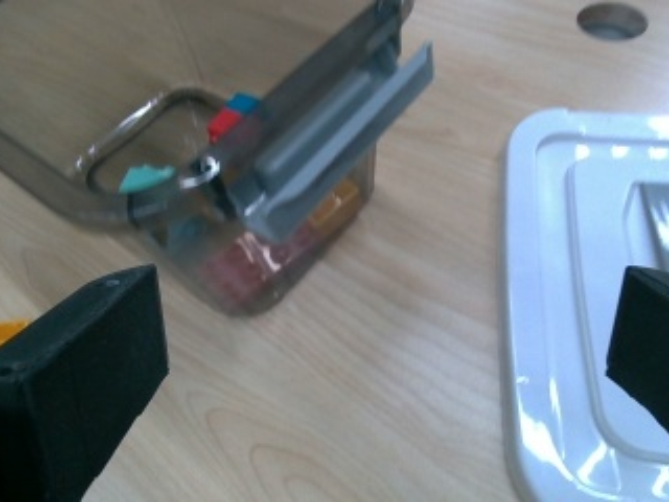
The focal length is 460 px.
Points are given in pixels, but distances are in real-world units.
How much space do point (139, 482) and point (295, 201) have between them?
0.165 m

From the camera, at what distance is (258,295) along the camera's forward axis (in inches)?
9.19

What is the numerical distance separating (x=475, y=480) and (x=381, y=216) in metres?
0.147

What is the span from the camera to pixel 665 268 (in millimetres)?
221

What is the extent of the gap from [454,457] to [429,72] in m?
0.163

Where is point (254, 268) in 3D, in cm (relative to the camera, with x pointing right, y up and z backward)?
(-3.7, -0.8, -21.3)

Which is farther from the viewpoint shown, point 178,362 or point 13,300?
point 13,300

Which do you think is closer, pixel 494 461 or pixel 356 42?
pixel 356 42

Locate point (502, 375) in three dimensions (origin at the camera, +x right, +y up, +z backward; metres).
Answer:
(0.081, -0.060, -0.215)

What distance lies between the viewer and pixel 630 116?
0.903ft

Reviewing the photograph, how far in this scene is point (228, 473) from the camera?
211mm

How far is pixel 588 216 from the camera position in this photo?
9.66 inches

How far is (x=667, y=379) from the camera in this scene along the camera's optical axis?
0.244 ft

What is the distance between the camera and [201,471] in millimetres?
213

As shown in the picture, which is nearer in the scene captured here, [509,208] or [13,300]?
[509,208]

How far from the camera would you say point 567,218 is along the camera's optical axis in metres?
0.249

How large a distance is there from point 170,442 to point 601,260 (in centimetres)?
23.5
